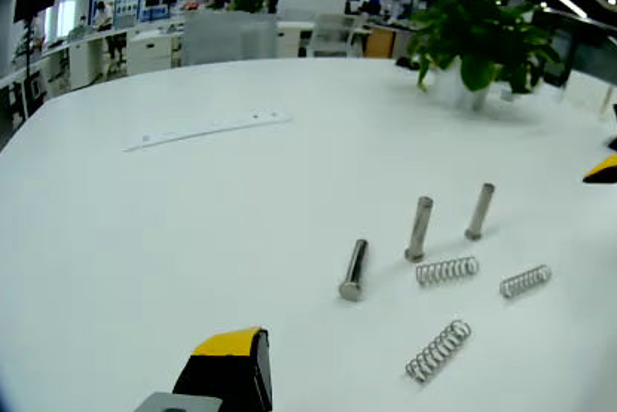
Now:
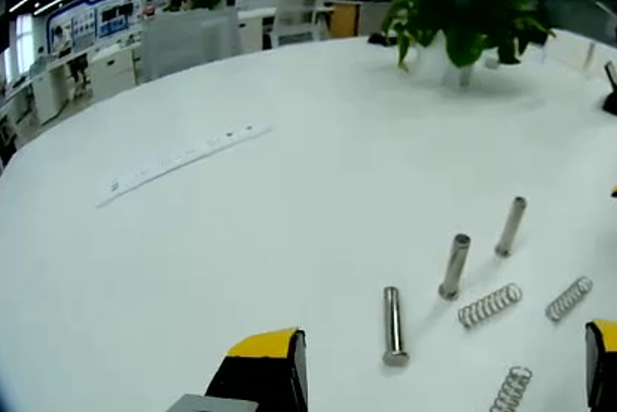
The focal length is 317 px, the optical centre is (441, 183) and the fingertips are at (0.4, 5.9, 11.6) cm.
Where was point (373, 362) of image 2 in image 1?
[331, 295]
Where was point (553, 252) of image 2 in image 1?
[521, 242]
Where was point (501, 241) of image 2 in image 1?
[471, 225]
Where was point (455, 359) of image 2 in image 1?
[405, 306]
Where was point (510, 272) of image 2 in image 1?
[474, 250]
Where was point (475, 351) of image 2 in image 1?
[423, 304]
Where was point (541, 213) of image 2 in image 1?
[518, 212]
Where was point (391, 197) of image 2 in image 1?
[385, 181]
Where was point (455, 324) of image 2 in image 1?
[412, 280]
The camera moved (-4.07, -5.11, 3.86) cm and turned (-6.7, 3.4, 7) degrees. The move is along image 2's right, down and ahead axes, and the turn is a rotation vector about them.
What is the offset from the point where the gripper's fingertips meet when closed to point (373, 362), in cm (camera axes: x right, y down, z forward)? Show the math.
In image 1: (331, 295)
Lens distortion: too large to triangulate
Depth ≈ 18.1 cm
Right of the camera ≈ -4.4 cm
Down from the camera ≈ 11.8 cm
From the fingertips = (right, down, depth) − fingertips = (-4.4, 11.8, 18.1) − (0.4, 5.9, 11.6) = (-4.8, 5.9, 6.5) cm
Is that point where the fingertips would close? no
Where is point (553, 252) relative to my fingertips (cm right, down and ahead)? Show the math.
In image 1: (521, 242)
Lens distortion: small
Corrected for the turn = (521, 242) rotated by (6.7, -3.4, -7) degrees = (505, 195)
Parallax in y = 195 − 252 = -57 px
Pixels from centre = 195 − 183 = 12 px
Depth = (focal length × move down − pixels from centre × move ahead) ÷ parallax = (317 × (-5.11) − 12 × 3.86) ÷ (-57) = (-1619.87 − 46.32) ÷ (-57) = -1666.19 ÷ (-57) = 29.2 cm
Right of the camera ≈ 11.1 cm
Down from the camera ≈ 6.8 cm
From the fingertips = (right, down, depth) − fingertips = (11.1, 6.8, 29.2) − (0.4, 5.9, 11.6) = (10.7, 0.9, 17.6) cm
Is that point where the fingertips would close? no
